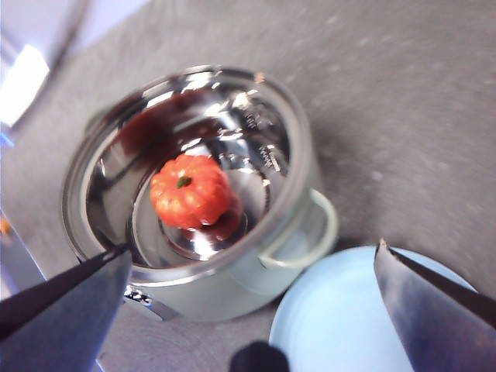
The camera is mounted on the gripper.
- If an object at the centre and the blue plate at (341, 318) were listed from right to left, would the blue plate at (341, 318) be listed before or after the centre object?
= before
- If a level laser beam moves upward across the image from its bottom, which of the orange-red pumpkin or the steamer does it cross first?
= the steamer
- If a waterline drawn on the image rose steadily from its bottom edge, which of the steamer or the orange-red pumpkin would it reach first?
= the steamer
